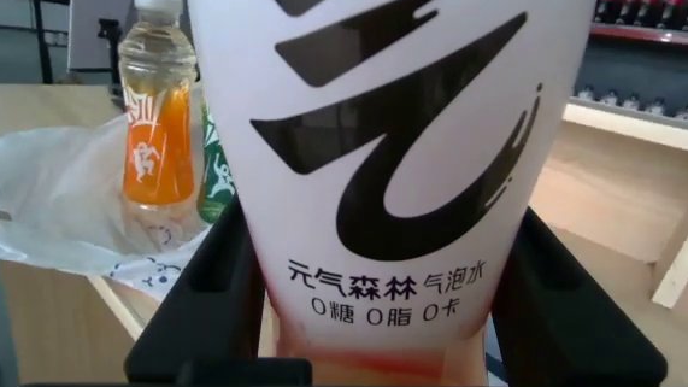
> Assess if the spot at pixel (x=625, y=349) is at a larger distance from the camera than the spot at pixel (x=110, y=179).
no
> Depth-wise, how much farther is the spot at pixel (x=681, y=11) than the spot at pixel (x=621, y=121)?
approximately 102.4 centimetres
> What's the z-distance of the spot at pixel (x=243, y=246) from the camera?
approximately 9.3 centimetres
